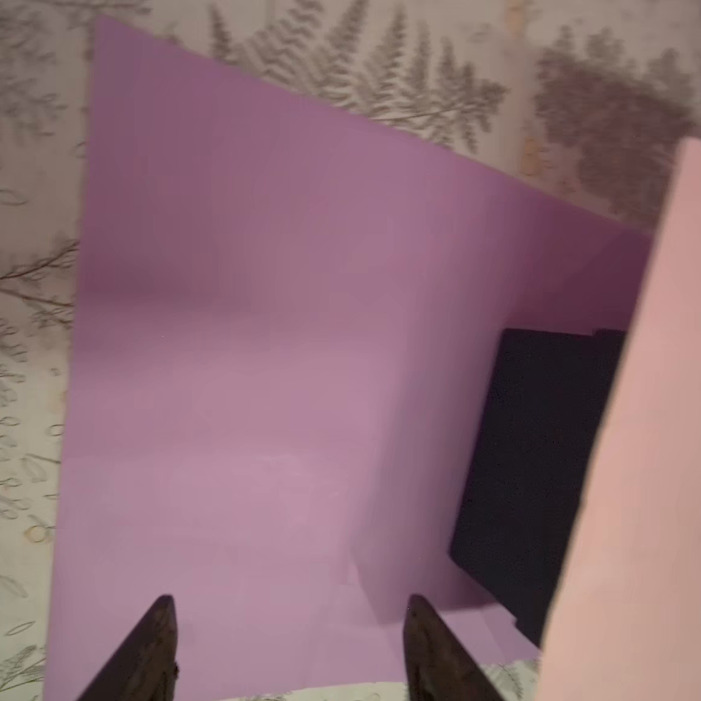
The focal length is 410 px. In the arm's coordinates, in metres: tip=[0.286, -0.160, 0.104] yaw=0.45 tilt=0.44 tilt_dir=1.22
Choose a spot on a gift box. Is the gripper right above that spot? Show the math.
Gift box: at (535, 468)
Spot straight below the gripper: (219, 467)
Error right in the picture ~ 0.142 m
Error up in the picture ~ -0.003 m
Picture right, in the arm's axes = (cos(yaw), sin(yaw)) = (cos(0.45), sin(0.45)) = (0.900, 0.435)
Picture up, in the arm's axes = (-sin(yaw), cos(yaw)) = (-0.435, 0.900)
Move = error right * picture right + error up * picture up = 0.142 * (0.900, 0.435) + (-0.003) * (-0.435, 0.900) = (0.129, 0.059) m
Goal = tip + move = (0.286, -0.160) + (0.129, 0.059) = (0.415, -0.101) m
Distance to move = sqrt(0.129**2 + 0.059**2) = 0.142 m
Lined up (within 0.02 m)? 0.142 >= 0.02, so no
